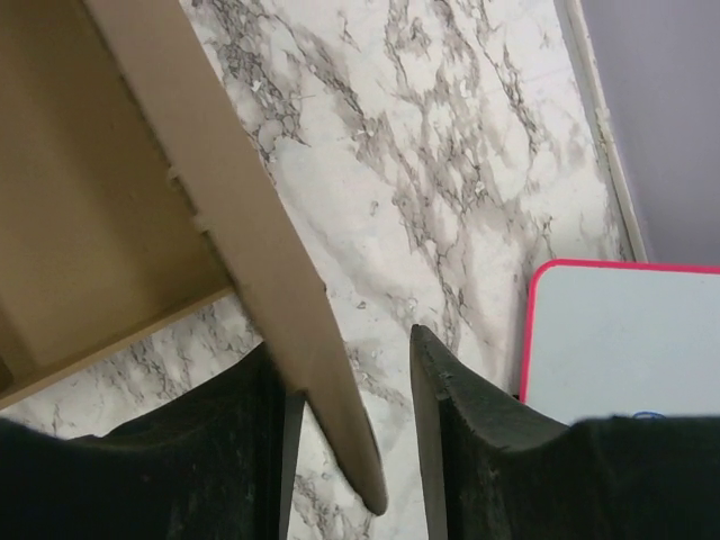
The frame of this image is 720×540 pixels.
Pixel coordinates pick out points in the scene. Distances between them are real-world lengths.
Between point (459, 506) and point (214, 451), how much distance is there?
0.035 metres

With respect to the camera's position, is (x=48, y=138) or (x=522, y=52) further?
(x=522, y=52)

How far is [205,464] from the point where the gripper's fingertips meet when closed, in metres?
0.086

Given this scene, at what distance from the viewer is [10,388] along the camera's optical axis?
11.59 inches

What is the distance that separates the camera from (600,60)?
48.0 centimetres

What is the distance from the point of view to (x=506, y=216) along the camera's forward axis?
1.449 ft

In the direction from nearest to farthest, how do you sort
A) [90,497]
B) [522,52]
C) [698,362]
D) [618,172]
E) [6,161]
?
[90,497]
[6,161]
[698,362]
[522,52]
[618,172]

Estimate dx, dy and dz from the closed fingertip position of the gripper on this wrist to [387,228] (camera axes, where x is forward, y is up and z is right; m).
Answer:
(0.252, 0.053, 0.024)

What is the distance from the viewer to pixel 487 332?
0.435 m

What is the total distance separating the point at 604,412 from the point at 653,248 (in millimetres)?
211

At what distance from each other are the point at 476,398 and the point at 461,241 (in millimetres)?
349

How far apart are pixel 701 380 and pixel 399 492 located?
25.1 cm

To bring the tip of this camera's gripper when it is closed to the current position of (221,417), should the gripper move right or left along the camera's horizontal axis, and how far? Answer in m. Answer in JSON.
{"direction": "left", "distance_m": 0.022}

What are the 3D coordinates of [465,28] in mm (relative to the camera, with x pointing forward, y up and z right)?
(426, 212, 93)

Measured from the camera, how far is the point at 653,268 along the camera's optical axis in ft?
1.246

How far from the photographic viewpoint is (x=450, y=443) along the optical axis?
0.225 ft

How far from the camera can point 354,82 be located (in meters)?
0.391

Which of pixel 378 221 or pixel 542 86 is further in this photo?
pixel 542 86

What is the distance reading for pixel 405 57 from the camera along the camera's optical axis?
406 mm

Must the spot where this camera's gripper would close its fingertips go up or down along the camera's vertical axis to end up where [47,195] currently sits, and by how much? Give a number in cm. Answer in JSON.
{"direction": "up", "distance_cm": 6.8}

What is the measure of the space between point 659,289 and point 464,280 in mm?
154

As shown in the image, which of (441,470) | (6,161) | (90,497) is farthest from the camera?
(6,161)

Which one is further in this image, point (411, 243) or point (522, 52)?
point (522, 52)

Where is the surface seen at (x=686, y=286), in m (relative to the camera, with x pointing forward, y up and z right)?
(0.367, -0.013, 0.253)

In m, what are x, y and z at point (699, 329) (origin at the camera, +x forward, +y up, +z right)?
(0.360, -0.045, 0.258)

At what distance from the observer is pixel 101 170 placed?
327 mm
